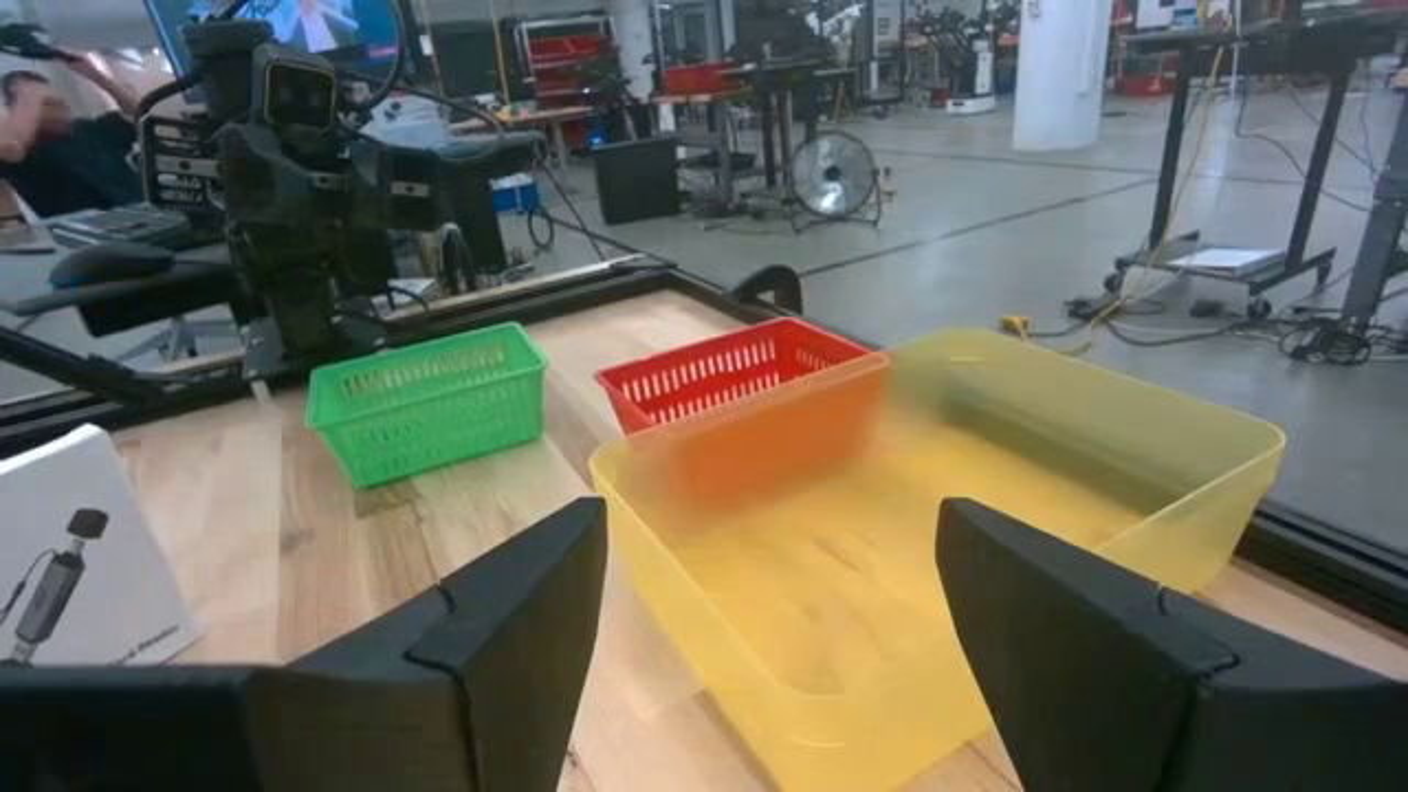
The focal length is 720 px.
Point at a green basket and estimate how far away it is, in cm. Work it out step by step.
Pixel: (423, 405)
Opposite edges: (320, 432), (542, 379)
Size in pixels = sqrt((542 - 320)^2 + (432 - 379)^2) = 228 px
Real size ≈ 14.1 cm
Distance from the camera = focal length * real size / size in pixels = 720 * 14.1 / 228 = 44.5 cm
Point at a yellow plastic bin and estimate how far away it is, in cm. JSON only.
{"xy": [788, 590], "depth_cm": 33.9}
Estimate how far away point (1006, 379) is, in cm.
41.5
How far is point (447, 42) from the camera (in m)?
4.446
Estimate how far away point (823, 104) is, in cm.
487.6
